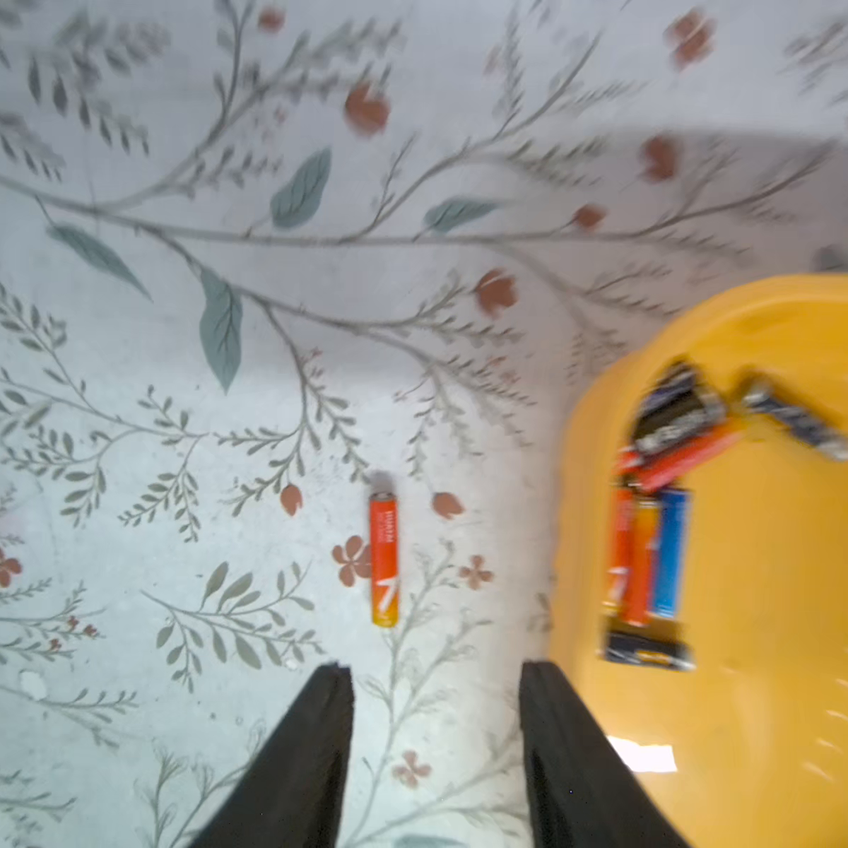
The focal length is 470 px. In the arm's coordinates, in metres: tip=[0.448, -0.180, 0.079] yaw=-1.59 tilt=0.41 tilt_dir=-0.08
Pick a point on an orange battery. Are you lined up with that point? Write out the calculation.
Orange battery: pixel (383, 561)
Going straight down, the gripper lands at: (446, 553)
Gap right in the image ≈ -0.023 m
Gap up in the image ≈ 0.001 m
Image right, in the arm's axes = (cos(yaw), sin(yaw)) = (cos(-1.59), sin(-1.59)) = (-0.019, -1.000)
Image up, in the arm's axes = (-sin(yaw), cos(yaw)) = (1.000, -0.019)
Move = gap right * image right + gap up * image up = -0.023 * (-0.019, -1.000) + 0.001 * (1.000, -0.019) = (0.001, 0.023) m
Target = tip + move = (0.448, -0.180) + (0.001, 0.023) = (0.449, -0.157) m
Length of the move = sqrt(0.001^2 + 0.023^2) = 0.023 m
Lined up (within 0.02 m)? 0.023 >= 0.02, so no
